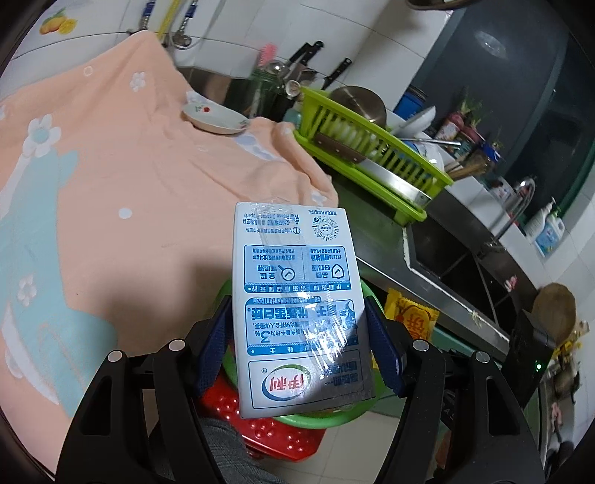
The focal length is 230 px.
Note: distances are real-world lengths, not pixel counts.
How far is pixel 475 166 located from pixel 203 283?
2.465ft

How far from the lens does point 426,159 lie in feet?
1.421

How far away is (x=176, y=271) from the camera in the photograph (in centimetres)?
21.8

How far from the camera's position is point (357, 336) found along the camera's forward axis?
10.0cm

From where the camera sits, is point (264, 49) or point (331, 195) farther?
point (264, 49)

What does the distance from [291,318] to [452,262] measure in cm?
97.1

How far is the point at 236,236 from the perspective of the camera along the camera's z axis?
114 millimetres

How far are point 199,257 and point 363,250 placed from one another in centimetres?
28.3

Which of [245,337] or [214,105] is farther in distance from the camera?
[214,105]

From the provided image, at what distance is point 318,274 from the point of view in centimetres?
11.3

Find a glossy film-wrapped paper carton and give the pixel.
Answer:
(297, 308)

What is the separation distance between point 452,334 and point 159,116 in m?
0.827

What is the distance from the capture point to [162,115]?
38.5 cm

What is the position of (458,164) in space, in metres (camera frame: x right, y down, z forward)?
(0.567, -0.270, 0.640)

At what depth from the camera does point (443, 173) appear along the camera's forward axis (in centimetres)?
43.0

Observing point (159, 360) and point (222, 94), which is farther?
point (222, 94)

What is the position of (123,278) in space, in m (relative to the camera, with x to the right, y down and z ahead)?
(-0.179, 0.039, 0.181)

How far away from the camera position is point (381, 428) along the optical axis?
2.736 feet
